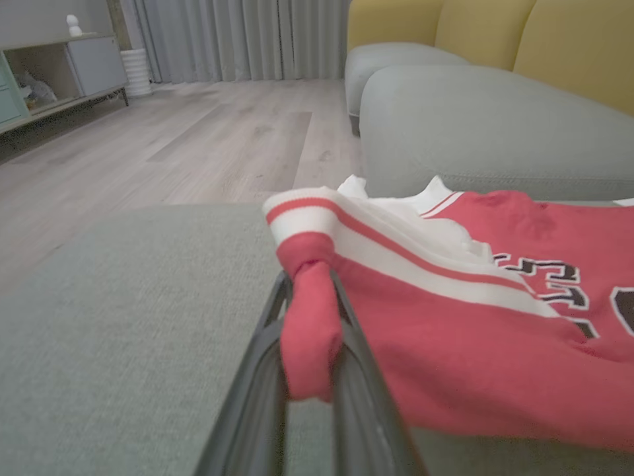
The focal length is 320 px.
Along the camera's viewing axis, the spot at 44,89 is 187 cm out.
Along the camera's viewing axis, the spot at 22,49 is 183 cm out.
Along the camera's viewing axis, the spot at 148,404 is 15 cm out.
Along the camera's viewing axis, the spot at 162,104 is 245 cm out.
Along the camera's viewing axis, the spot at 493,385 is 10 cm out.
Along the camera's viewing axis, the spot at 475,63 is 162 cm out.
